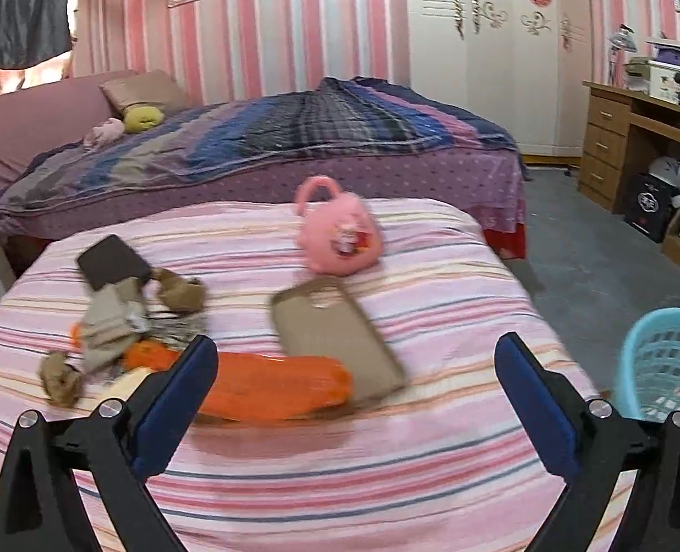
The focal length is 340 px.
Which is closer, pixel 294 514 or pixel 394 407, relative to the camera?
pixel 294 514

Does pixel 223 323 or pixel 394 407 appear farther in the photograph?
pixel 223 323

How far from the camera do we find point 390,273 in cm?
34.3

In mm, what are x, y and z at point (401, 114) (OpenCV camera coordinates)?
(199, -526, 1012)

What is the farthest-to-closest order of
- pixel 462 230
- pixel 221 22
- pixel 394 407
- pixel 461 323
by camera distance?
pixel 221 22 > pixel 462 230 > pixel 461 323 > pixel 394 407

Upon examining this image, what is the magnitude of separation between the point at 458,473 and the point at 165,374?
172mm

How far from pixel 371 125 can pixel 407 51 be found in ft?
4.96

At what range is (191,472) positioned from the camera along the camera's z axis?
18.2 centimetres

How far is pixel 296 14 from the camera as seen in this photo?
2082 mm

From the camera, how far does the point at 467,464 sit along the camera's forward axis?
0.17 m

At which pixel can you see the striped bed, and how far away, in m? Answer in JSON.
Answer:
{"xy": [443, 278], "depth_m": 0.323}

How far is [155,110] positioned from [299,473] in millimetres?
2120

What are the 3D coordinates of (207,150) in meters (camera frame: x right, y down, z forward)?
(-0.396, -0.363, 0.905)

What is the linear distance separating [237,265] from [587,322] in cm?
105.7

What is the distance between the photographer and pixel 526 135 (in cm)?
210.2

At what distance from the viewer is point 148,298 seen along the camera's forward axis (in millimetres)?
338

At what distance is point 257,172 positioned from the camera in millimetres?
851

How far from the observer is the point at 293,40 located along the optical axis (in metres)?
2.21
